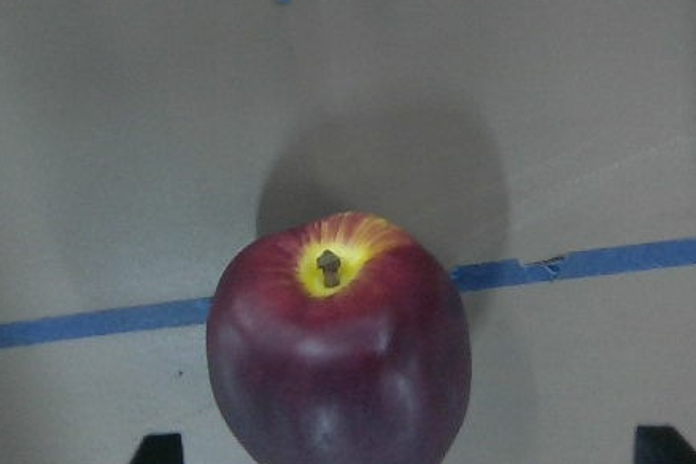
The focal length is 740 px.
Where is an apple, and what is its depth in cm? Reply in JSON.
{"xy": [337, 336], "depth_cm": 18.8}
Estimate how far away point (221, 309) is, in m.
0.204
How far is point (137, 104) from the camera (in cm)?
23.1
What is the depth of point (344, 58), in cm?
22.2
